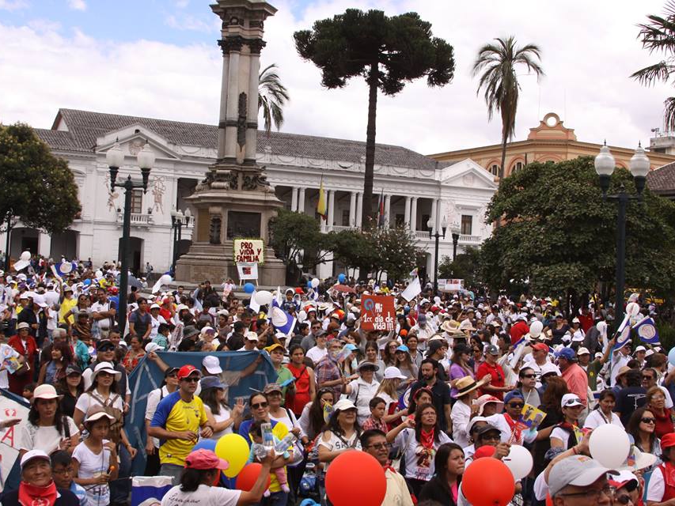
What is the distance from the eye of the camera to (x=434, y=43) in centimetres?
4178

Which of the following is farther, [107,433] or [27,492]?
[107,433]

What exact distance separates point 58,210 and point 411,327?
38480mm

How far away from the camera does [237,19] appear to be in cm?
3108

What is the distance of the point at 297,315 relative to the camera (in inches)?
698

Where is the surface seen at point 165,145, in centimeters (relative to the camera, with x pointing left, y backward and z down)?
(1226, -7005, -771)

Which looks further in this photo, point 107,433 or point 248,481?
point 107,433

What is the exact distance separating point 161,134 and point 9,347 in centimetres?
6216

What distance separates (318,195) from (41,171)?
104 ft

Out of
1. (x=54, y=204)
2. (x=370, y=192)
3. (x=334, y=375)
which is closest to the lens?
(x=334, y=375)

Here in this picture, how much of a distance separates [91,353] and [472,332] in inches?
256

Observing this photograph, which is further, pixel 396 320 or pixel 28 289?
pixel 28 289

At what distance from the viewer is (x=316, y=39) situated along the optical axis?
136ft

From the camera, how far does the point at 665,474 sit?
648cm

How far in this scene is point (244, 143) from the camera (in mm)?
31639

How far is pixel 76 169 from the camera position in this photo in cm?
6811

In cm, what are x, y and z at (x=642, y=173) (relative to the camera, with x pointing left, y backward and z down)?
(-477, -1529, -124)

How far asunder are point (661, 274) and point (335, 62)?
18718 mm

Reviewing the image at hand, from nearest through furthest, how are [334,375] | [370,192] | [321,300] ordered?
[334,375] < [321,300] < [370,192]

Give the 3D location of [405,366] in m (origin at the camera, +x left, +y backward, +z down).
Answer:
(-0.76, -11.00, 1.28)

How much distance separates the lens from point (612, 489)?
15.0 feet

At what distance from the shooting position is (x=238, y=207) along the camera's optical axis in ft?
105

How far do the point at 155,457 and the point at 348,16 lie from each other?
1352 inches
